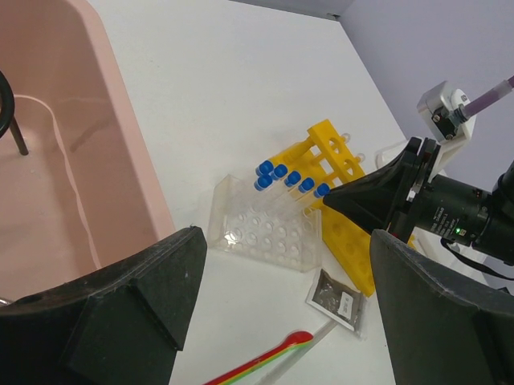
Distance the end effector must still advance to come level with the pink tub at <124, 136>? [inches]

The gripper's remaining advance to be level with the pink tub at <124, 136> is 2.8 in.

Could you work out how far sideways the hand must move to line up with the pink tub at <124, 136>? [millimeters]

Taken left-right from the claw, the pink tub at <124, 136> is located 97 mm left.

